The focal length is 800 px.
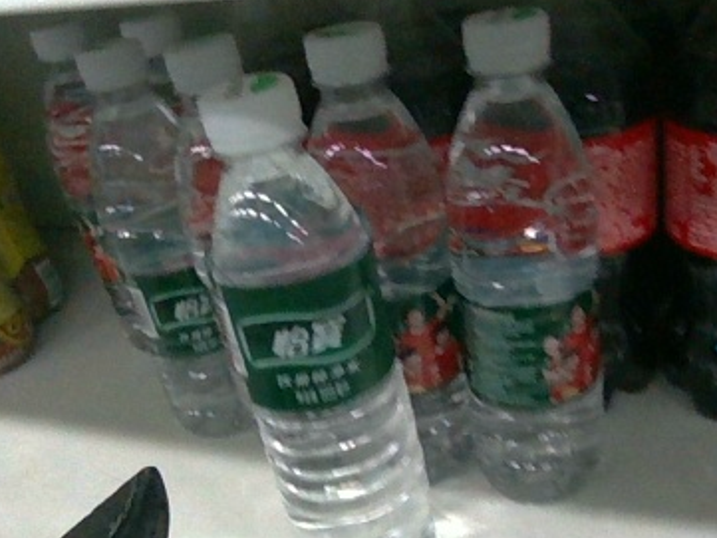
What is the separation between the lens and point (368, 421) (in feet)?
0.971

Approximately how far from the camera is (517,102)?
0.992 feet

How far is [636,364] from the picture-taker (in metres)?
0.413

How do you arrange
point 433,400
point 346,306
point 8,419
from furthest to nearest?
point 8,419 > point 433,400 > point 346,306

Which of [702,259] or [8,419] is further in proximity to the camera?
[8,419]

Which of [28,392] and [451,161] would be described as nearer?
[451,161]

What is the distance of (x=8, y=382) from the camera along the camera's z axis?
0.571 metres

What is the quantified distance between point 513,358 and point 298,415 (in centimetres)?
9.9

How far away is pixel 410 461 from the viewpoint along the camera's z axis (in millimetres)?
320

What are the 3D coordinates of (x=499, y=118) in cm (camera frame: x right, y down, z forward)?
(5.4, -5.8, 30.5)

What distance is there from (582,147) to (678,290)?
0.093 m

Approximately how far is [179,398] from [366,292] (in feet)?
0.724

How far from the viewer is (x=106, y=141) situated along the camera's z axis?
1.330 feet

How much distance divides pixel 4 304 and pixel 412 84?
1.186 ft

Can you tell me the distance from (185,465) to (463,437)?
16.7 cm

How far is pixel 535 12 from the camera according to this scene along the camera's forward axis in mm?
293

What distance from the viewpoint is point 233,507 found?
415 millimetres

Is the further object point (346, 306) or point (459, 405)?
point (459, 405)

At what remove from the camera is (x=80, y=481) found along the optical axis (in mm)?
462

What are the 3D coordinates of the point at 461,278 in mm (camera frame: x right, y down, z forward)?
(44, 4, 332)

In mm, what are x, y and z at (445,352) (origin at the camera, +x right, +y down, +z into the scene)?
(40, 39, 362)

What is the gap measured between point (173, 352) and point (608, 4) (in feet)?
0.920

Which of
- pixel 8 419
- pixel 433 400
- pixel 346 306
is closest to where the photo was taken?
pixel 346 306
